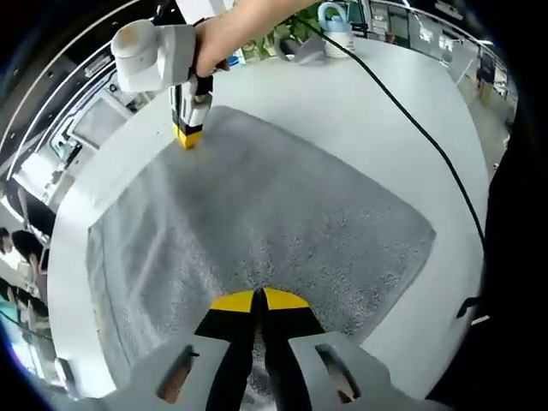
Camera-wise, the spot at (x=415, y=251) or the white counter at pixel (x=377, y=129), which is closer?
the spot at (x=415, y=251)

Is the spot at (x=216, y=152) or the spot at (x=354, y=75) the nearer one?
the spot at (x=216, y=152)

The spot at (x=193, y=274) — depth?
5.0 inches

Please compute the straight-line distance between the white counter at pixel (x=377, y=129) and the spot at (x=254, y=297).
8.8 inches

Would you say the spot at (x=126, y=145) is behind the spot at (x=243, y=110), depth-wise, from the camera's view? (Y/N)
Y

